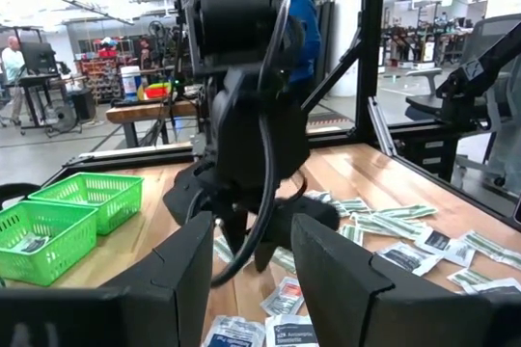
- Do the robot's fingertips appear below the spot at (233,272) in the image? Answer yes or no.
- No.
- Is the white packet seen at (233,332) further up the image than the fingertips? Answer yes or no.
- No.
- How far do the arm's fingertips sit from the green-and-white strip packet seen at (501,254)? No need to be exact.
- Distance is 39 centimeters.
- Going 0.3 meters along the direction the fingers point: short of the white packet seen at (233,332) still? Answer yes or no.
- No
